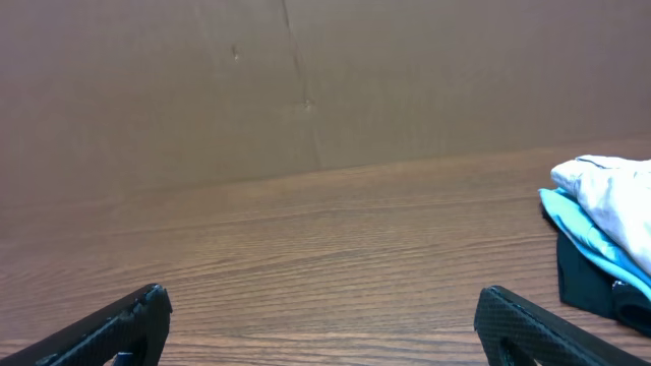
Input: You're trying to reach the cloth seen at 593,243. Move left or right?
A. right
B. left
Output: A
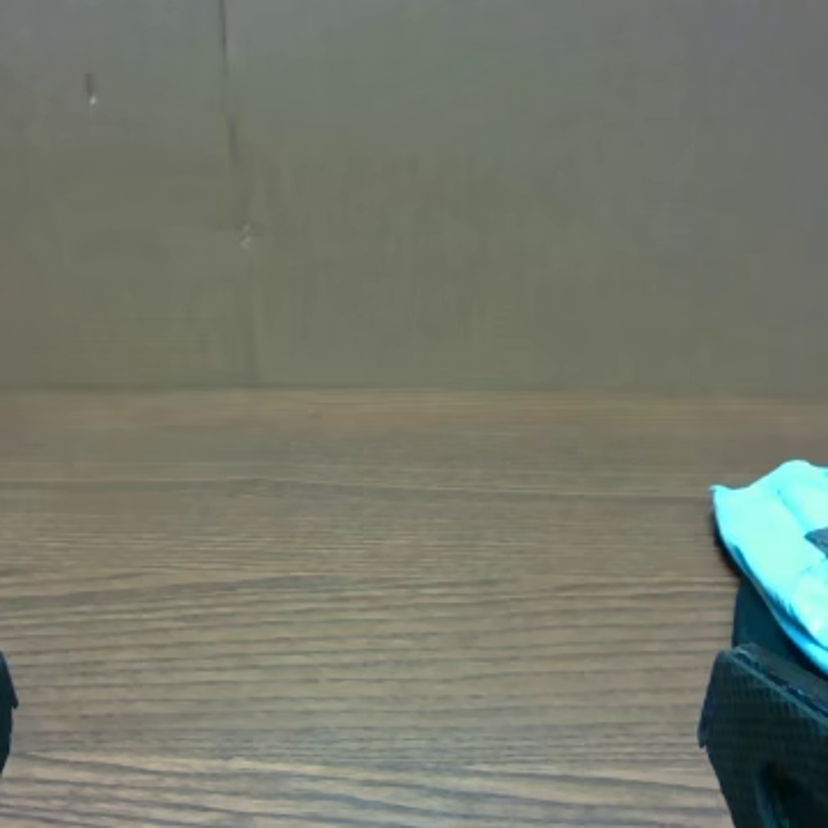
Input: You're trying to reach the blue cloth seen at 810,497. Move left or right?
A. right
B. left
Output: A
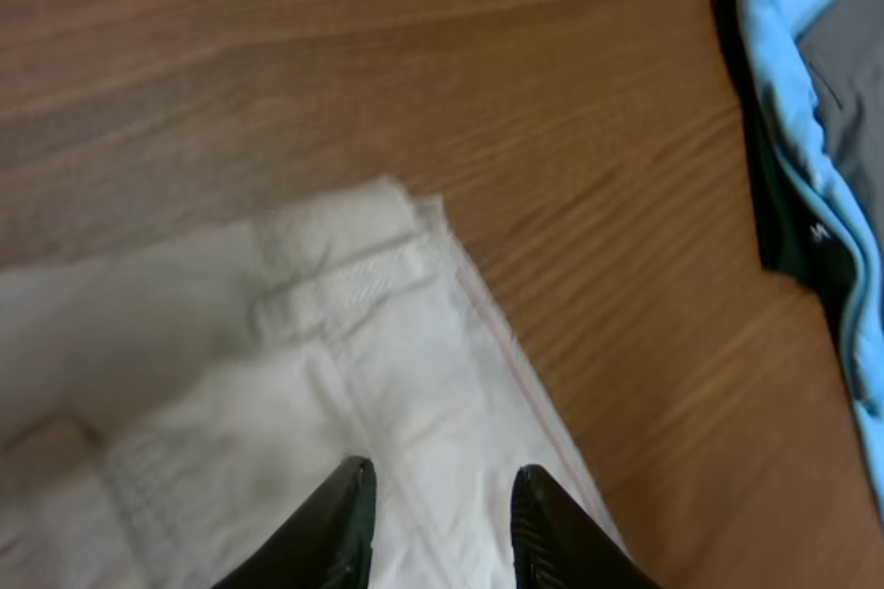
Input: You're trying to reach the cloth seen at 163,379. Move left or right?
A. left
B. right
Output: A
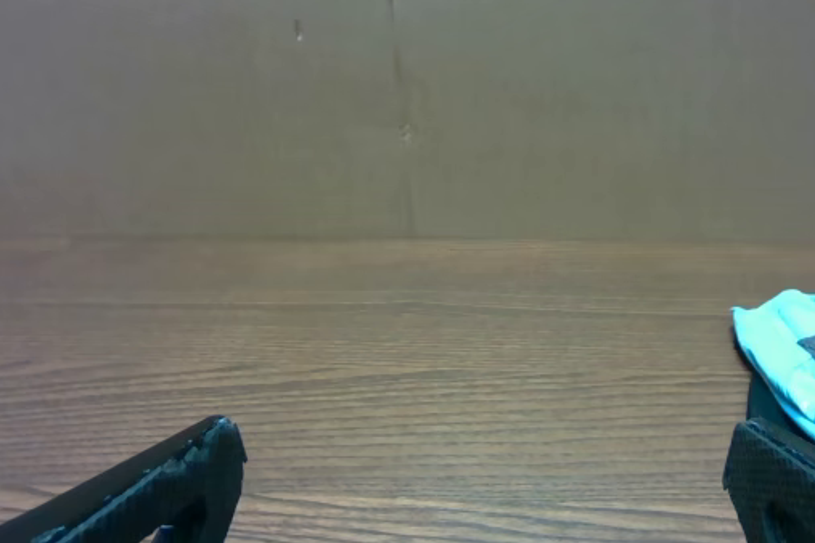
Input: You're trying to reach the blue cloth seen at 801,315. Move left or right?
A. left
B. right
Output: B
